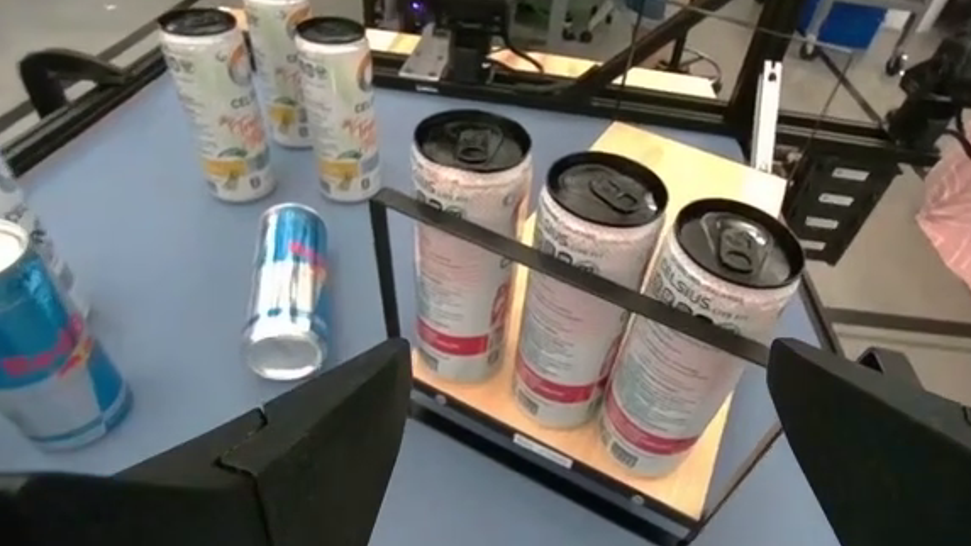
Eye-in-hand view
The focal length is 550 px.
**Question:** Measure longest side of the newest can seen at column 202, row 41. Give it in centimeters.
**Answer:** 15.5 cm, roughly.

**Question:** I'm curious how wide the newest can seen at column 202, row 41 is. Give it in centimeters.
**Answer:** Somewhere near 5.1 cm.

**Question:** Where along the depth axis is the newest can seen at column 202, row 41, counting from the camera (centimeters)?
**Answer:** I'd estimate 39.3 cm.

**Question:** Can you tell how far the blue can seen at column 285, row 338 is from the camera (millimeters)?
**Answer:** The depth is 345 mm.

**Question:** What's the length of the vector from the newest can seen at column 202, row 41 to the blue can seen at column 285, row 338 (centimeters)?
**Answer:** I'd say 23.0 cm.

